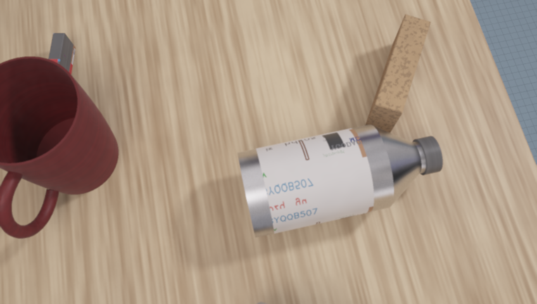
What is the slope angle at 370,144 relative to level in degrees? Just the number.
16
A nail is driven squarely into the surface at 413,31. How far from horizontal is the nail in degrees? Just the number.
90
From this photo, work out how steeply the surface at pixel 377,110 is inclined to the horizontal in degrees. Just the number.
90
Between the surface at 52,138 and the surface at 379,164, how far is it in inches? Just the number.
11.2
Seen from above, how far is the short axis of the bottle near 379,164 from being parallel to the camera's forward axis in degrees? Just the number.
12
